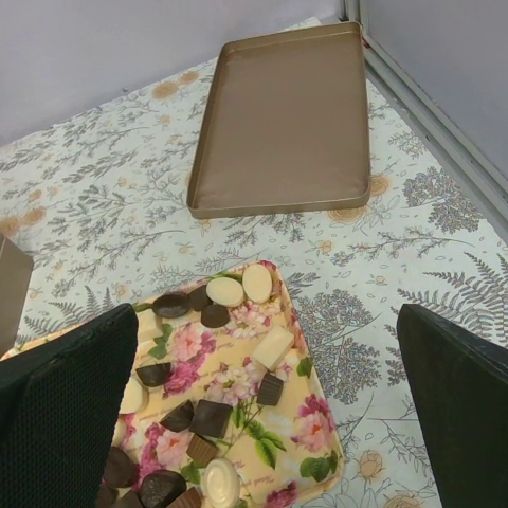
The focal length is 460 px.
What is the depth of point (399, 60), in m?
0.62
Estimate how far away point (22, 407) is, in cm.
8.1
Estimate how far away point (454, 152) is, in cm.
51.5
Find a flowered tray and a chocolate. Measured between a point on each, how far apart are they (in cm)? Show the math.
Flowered tray: pixel (280, 445), depth ≈ 36.1 cm
Chocolate: pixel (212, 412), depth ≈ 36.9 cm
Difference across the image ≈ 6.0 cm
Depth difference = 36.9 - 36.1 = 0.8 cm
Distance = sqrt(difference across the image^2 + depth difference^2) = sqrt(6.0^2 + 0.8^2) = 6.1 cm
